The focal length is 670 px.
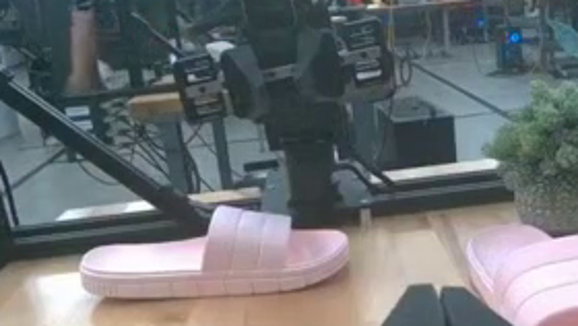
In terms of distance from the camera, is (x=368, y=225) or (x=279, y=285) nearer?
(x=279, y=285)

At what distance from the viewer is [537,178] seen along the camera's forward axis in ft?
1.95

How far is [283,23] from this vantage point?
0.60m

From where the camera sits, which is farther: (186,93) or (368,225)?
(368,225)

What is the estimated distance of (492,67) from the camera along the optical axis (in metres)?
3.96

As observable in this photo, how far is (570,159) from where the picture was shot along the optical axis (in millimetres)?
567

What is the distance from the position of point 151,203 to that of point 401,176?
0.31 metres

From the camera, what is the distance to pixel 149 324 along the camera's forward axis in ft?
1.88

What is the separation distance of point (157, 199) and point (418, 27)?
3.39m

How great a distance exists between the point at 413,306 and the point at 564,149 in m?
0.53

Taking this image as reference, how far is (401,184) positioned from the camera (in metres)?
0.79

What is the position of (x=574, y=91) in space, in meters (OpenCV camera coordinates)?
(0.269, -0.068, 0.612)

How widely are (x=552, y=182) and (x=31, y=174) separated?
0.58 meters

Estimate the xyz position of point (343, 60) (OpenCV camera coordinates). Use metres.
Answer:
(0.050, -0.089, 0.603)

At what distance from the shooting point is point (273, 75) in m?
0.61

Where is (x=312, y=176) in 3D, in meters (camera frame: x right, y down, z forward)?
(0.028, 0.015, 0.738)

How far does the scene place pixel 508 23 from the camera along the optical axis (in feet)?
12.82

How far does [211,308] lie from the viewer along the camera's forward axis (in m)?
0.58

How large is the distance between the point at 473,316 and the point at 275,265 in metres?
0.51

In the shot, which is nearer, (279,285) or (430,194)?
(279,285)

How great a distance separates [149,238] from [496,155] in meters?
0.39
